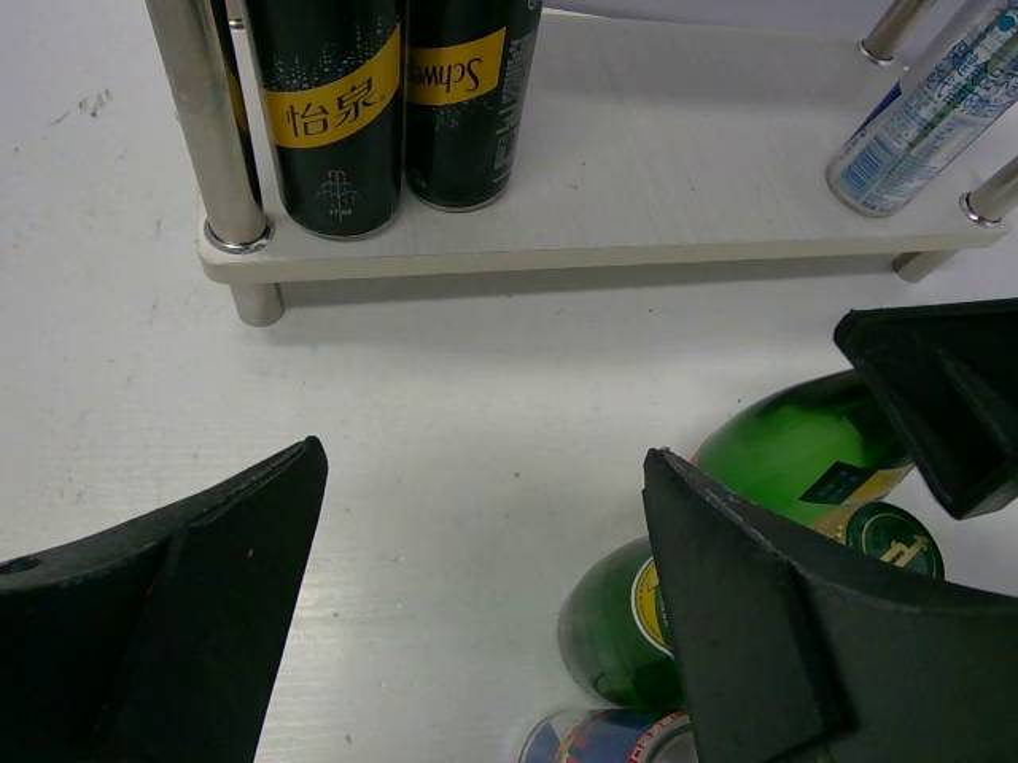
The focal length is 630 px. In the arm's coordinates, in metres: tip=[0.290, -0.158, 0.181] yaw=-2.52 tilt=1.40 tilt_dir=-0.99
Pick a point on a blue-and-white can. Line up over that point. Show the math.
Blue-and-white can: pixel (959, 86)
Spot straight below the gripper: (413, 594)
Offset right in the image ≈ 0.235 m
Offset up in the image ≈ 0.227 m
Image right, in the arm's axes = (cos(yaw), sin(yaw)) = (cos(-2.52), sin(-2.52)) = (-0.813, -0.582)
Image up, in the arm's axes = (-sin(yaw), cos(yaw)) = (0.582, -0.813)
Move = offset right · image right + offset up · image up = 0.235 · (-0.813, -0.582) + 0.227 · (0.582, -0.813) = (-0.059, -0.321) m
Target = tip + move = (0.290, -0.158) + (-0.059, -0.321) = (0.231, -0.479) m
Length of the move = √((-0.059)² + (-0.321)²) = 0.326 m
Lined up before the move (within 0.02 m)? 0.326 ≥ 0.02, so no
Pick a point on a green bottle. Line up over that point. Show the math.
Green bottle: pixel (815, 449)
Spot straight below the gripper: (413, 594)
Offset right in the image ≈ 0.140 m
Offset up in the image ≈ 0.040 m
Image right, in the arm's axes = (cos(yaw), sin(yaw)) = (cos(-2.52), sin(-2.52)) = (-0.813, -0.582)
Image up, in the arm's axes = (-sin(yaw), cos(yaw)) = (0.582, -0.813)
Move = offset right · image right + offset up · image up = 0.140 · (-0.813, -0.582) + 0.040 · (0.582, -0.813) = (-0.091, -0.114) m
Target = tip + move = (0.290, -0.158) + (-0.091, -0.114) = (0.199, -0.272) m
Length of the move = √((-0.091)² + (-0.114)²) = 0.146 m
Lined up before the move (within 0.02 m)? 0.146 ≥ 0.02, so no
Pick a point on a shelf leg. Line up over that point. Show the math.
Shelf leg: pixel (260, 301)
Spot straight below the gripper: (413, 594)
Offset right in the image ≈ -0.094 m
Offset up in the image ≈ 0.136 m
Image right, in the arm's axes = (cos(yaw), sin(yaw)) = (cos(-2.52), sin(-2.52)) = (-0.813, -0.582)
Image up, in the arm's axes = (-sin(yaw), cos(yaw)) = (0.582, -0.813)
Move = offset right · image right + offset up · image up = -0.094 · (-0.813, -0.582) + 0.136 · (0.582, -0.813) = (0.156, -0.056) m
Target = tip + move = (0.290, -0.158) + (0.156, -0.056) = (0.446, -0.214) m
Length of the move = √(0.156² + (-0.056)²) = 0.166 m
Lined up before the move (within 0.02 m)? 0.166 ≥ 0.02, so no
